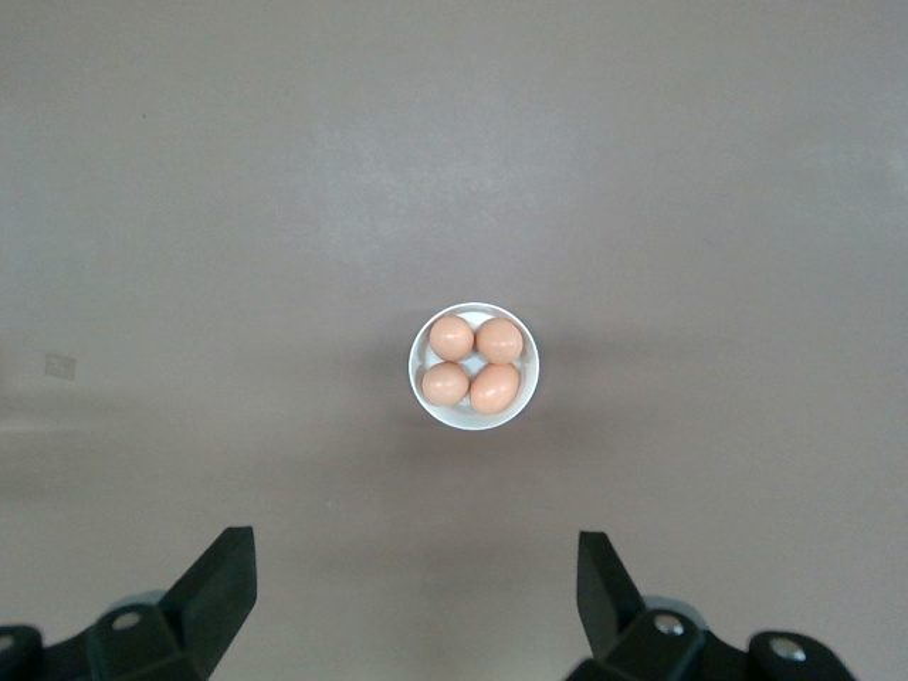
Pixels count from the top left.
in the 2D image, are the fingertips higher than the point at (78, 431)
no
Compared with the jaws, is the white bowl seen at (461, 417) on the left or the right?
right
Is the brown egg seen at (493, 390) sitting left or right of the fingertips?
right
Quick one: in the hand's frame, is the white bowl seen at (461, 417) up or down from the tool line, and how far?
5.1 cm down
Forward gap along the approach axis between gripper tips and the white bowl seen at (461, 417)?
about 34.6 cm
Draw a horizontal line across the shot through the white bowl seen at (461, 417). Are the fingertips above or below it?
below
